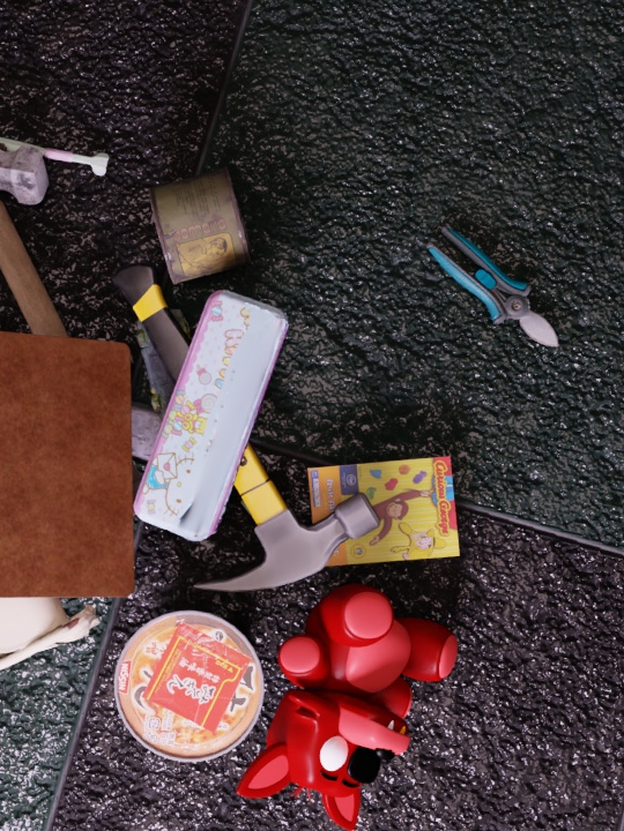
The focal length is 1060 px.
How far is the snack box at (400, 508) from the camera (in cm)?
96.1
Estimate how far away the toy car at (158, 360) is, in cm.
98.3
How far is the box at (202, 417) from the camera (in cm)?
91.5
